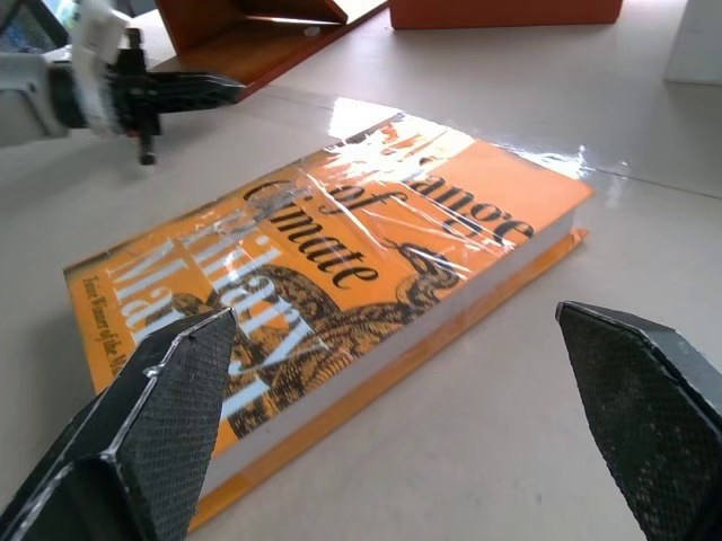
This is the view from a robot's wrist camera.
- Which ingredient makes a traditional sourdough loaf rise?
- A sourdough starter
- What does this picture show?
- A plastic-covered orange book lies on a pale surface in front of two dark gripper fingers, with reddish-brown objects behind it.
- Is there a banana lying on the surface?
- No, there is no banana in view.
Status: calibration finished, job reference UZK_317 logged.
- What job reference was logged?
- The logged job reference is UZK_317.
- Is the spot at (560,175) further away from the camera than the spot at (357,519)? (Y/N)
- Y
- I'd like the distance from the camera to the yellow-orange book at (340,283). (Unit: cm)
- 19.0 cm
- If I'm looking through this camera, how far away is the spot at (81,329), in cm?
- 19.7 cm
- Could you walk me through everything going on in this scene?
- An orange hardcover book in a shiny clear cover lies on a pale, glossy surface, with a pair of dark gripper fingers in the foreground on either side. Behind it are some reddish-brown objects, one of them open like a box or shelf. At the upper left, a blurry white and black mechanical device reaches into view.
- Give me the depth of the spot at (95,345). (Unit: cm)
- 18.9 cm
